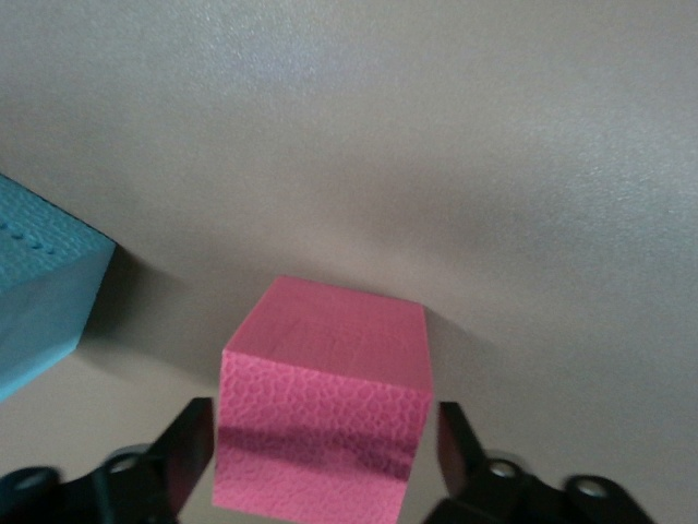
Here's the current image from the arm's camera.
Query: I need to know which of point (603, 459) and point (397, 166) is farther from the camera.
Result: Point (603, 459).
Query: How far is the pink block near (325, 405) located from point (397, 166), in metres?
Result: 0.087 m.
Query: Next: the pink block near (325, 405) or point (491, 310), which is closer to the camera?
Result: The pink block near (325, 405).
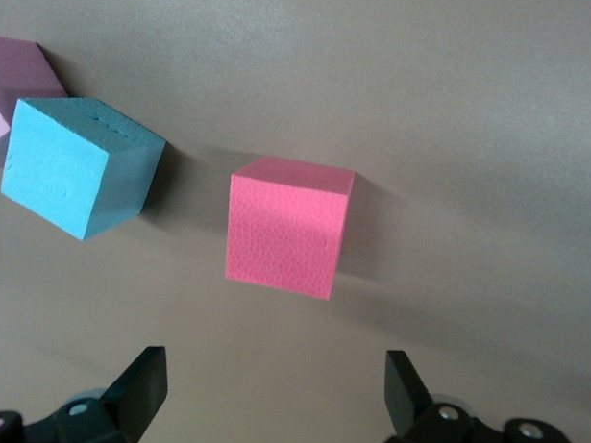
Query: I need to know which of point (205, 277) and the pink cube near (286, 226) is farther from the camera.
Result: Point (205, 277).
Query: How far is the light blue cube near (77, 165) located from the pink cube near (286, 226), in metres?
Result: 0.122 m.
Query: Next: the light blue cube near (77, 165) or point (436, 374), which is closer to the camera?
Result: The light blue cube near (77, 165).
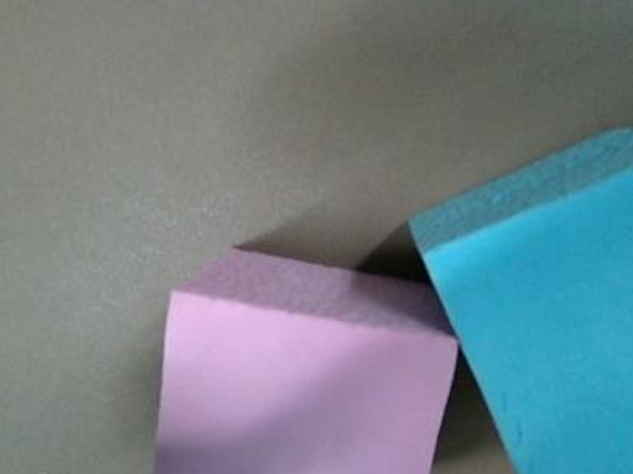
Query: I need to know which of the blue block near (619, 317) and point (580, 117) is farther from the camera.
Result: Point (580, 117).
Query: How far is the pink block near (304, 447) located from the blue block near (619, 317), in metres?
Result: 0.067 m.
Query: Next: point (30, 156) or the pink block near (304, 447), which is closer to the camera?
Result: The pink block near (304, 447).
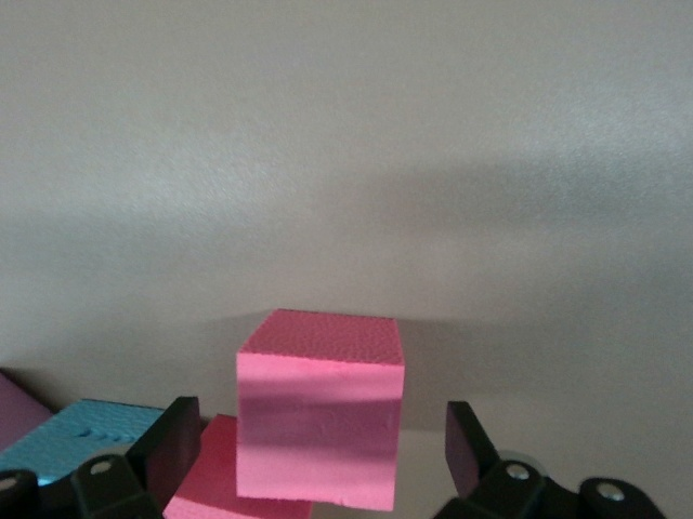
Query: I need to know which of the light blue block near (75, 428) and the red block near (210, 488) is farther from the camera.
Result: The light blue block.
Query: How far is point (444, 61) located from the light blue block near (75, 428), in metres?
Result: 0.242 m.
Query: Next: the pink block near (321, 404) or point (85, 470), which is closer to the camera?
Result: Point (85, 470).
